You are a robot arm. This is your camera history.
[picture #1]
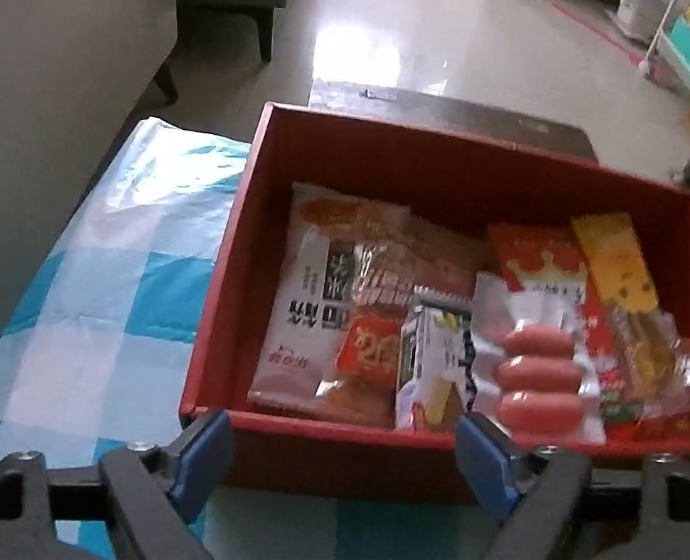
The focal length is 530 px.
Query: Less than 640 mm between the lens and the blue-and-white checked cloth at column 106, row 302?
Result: yep
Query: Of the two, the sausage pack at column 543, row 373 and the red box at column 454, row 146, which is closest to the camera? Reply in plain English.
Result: Going with the sausage pack.
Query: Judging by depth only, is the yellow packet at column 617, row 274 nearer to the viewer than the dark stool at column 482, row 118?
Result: yep
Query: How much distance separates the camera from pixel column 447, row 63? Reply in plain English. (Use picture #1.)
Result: Depth: 1012 mm.
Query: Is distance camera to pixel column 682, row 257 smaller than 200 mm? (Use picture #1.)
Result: nope
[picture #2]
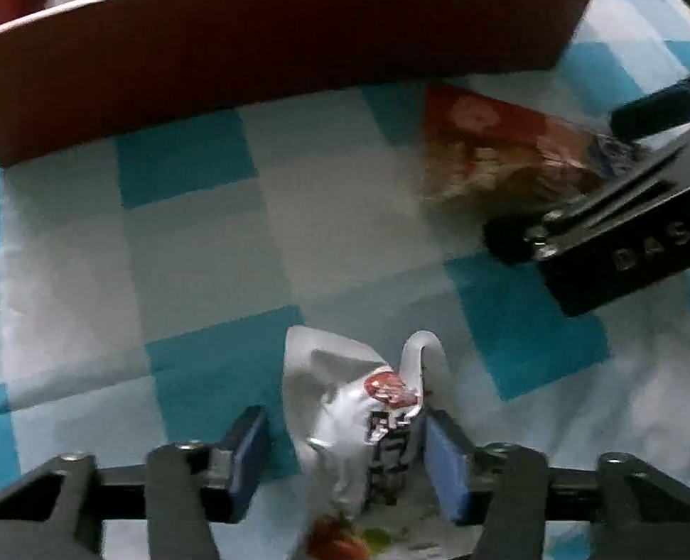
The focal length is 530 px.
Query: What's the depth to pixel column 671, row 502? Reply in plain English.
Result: Close to 74 mm.
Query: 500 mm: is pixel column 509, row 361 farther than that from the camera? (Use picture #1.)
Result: nope
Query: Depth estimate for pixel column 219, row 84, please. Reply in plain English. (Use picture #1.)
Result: It's about 856 mm away.
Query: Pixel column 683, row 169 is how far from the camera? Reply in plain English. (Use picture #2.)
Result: I'd say 118 mm.
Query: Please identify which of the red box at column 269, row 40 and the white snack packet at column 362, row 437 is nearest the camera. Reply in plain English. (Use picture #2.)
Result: It's the white snack packet.
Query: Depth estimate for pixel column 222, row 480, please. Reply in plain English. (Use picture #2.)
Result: It's 102 mm away.
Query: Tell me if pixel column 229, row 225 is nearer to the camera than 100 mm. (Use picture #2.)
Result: nope
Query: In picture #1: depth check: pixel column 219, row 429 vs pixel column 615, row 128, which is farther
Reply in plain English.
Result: Pixel column 615, row 128, it's more distant.
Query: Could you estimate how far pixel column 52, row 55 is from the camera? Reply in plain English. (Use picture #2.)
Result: It's about 160 mm away.
